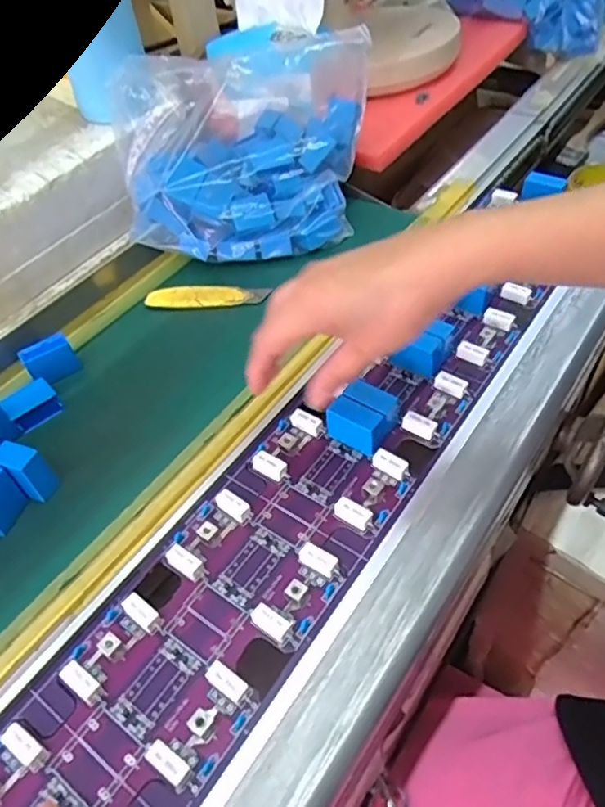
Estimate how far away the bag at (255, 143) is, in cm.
56.4
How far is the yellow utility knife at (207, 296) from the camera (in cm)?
51.4
